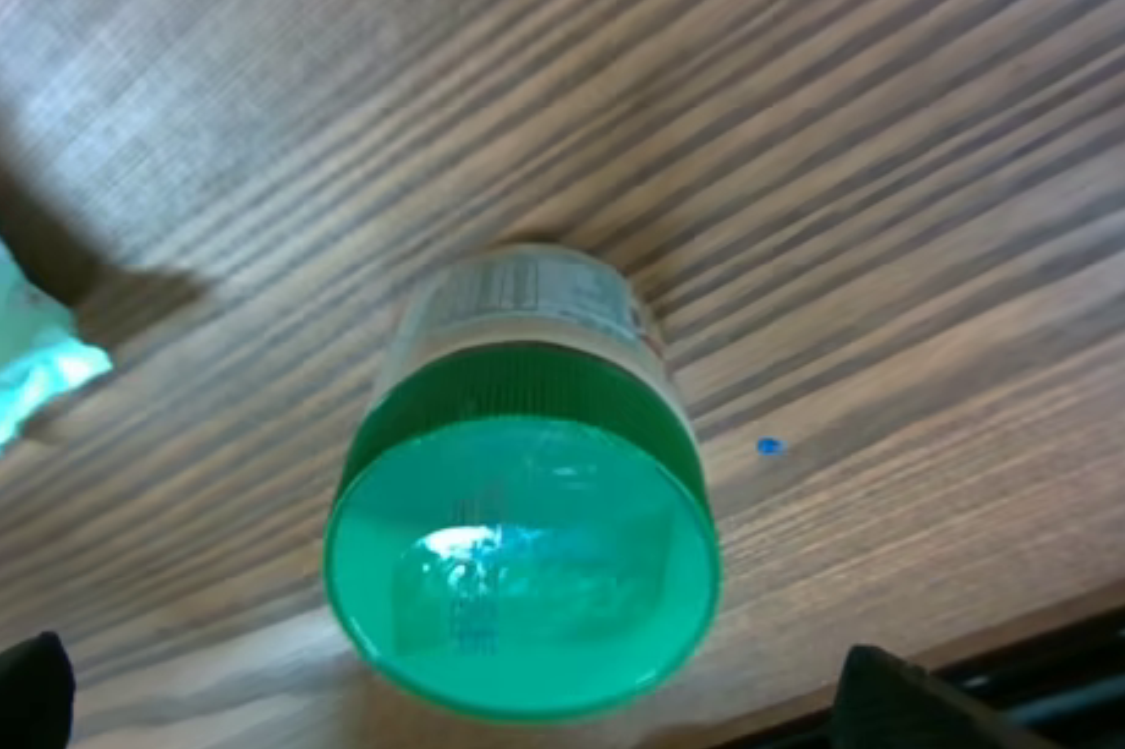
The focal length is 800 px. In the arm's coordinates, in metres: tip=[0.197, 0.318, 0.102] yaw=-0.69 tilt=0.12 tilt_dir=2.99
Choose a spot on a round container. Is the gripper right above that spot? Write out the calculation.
Round container: at (522, 551)
Going straight down, the gripper lands at: (474, 515)
Error right in the image ≈ 0.007 m
Error up in the image ≈ -0.006 m
Image right, in the arm's axes = (cos(yaw), sin(yaw)) = (cos(-0.69), sin(-0.69)) = (0.771, -0.637)
Image up, in the arm's axes = (-sin(yaw), cos(yaw)) = (0.637, 0.771)
Move = error right × image right + error up × image up = 0.007 × (0.771, -0.637) + (-0.006) × (0.637, 0.771) = (0.002, -0.009) m
Goal = tip + move = (0.197, 0.318) + (0.002, -0.009) = (0.199, 0.309) m
Length of the move = √(0.002² + (-0.009)²) = 0.009 m
Lined up (within 0.02 m)? 0.009 < 0.02, so yes
